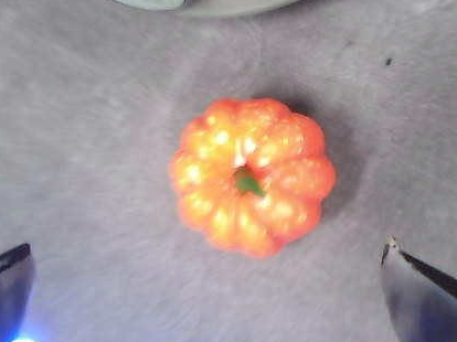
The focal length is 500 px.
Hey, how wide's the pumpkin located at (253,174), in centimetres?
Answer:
8.0 cm.
